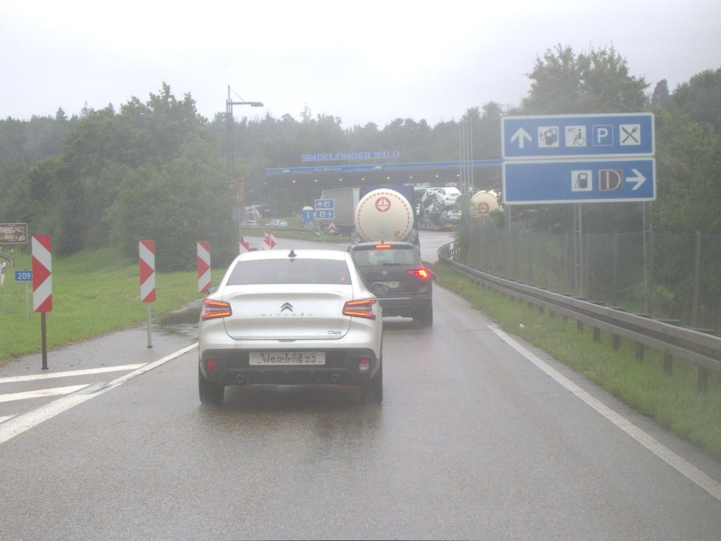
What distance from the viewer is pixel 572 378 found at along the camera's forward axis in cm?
1838

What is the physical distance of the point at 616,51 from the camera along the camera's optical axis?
66.0 m

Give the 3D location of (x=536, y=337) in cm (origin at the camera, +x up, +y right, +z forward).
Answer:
(-116, 303, 2671)

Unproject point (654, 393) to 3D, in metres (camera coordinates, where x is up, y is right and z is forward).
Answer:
(-1.18, 2.85, 14.98)

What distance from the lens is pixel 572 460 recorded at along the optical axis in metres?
11.2

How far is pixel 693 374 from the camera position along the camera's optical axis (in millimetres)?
17819

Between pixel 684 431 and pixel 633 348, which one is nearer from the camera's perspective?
pixel 684 431

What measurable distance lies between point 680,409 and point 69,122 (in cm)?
964

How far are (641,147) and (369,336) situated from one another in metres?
33.0

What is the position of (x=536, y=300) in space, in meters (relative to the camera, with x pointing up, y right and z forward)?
(-0.67, 4.01, 35.38)

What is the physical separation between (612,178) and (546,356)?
24840 mm

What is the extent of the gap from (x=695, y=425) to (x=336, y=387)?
3159mm

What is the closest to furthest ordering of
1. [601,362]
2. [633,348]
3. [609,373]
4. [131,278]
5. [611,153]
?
[609,373] < [601,362] < [633,348] < [131,278] < [611,153]

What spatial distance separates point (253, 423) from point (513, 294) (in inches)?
1055

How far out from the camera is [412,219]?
5443cm

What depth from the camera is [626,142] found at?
1793 inches

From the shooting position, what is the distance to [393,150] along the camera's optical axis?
5438 centimetres

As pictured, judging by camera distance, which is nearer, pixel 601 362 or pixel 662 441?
pixel 662 441

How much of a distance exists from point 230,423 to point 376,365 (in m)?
1.40

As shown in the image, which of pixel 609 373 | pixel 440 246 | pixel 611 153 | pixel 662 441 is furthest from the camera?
pixel 440 246

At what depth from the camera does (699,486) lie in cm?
986

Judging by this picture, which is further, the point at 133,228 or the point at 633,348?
the point at 133,228

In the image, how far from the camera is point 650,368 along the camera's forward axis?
60.0ft
